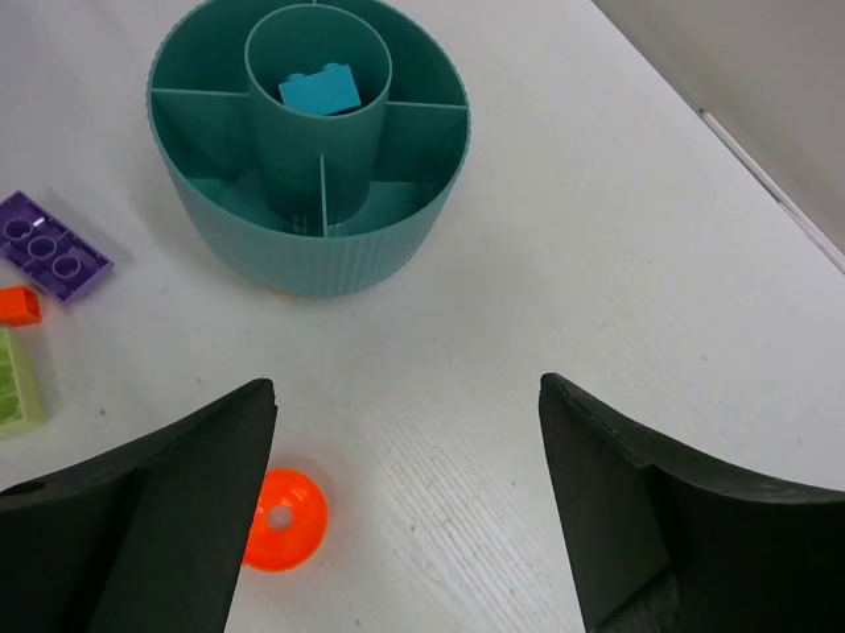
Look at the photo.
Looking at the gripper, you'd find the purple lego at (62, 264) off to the left in this shot.
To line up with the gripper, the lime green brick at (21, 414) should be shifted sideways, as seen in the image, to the right.
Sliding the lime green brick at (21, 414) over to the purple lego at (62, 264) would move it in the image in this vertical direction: up.
